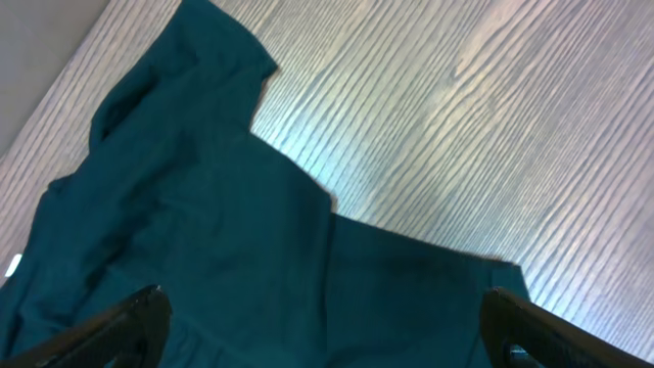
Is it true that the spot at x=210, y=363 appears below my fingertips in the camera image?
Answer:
yes
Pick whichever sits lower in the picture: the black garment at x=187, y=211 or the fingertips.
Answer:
the fingertips
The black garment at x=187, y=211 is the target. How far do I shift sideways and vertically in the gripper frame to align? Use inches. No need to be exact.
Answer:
6 inches to the left, 4 inches down
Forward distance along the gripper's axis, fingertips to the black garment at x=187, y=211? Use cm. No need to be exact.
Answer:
24 centimetres
